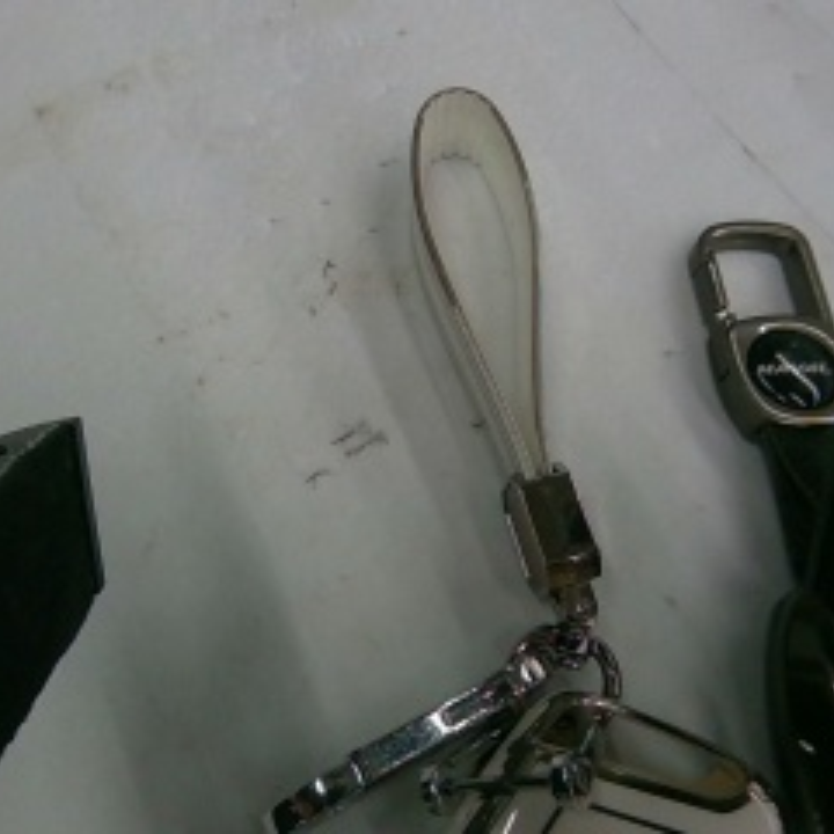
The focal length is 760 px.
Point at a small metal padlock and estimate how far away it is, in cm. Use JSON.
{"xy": [780, 356], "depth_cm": 12.7}
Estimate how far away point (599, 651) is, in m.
0.11
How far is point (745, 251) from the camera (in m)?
0.14
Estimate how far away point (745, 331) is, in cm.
12.9
